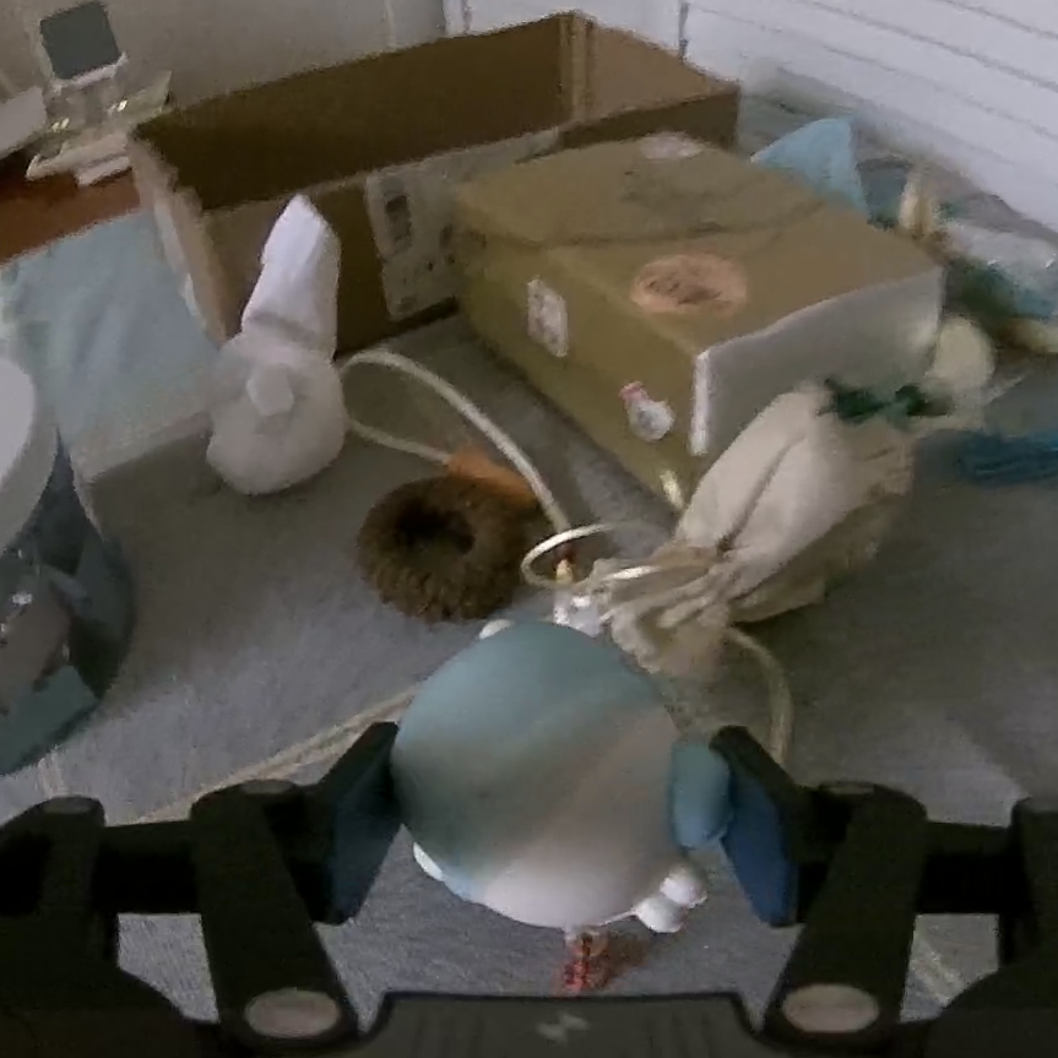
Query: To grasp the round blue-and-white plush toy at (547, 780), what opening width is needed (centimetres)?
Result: 5.0 cm or so.
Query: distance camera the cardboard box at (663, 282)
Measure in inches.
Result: Estimated at 8.9 in.
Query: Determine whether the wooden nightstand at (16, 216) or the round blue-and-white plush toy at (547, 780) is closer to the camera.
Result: Going with the round blue-and-white plush toy.
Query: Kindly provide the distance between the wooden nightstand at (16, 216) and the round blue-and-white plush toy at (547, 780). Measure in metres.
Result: Looks like 0.718 m.
